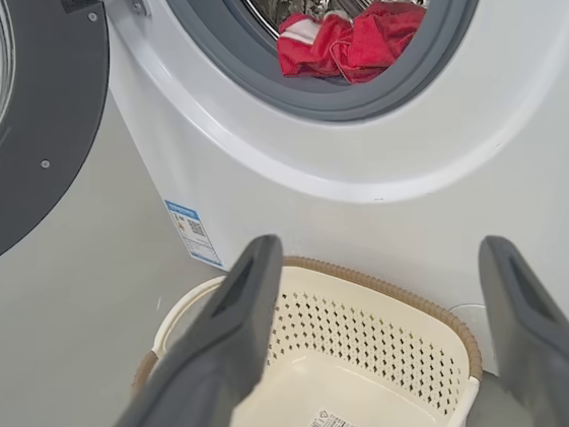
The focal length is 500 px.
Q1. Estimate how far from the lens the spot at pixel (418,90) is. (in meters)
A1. roughly 0.381m

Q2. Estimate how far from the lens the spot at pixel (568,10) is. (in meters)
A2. roughly 0.267m

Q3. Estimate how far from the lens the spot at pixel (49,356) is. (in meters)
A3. roughly 0.733m

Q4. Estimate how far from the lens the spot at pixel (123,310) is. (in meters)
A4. roughly 0.770m

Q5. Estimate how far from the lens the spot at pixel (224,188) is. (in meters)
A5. roughly 0.615m

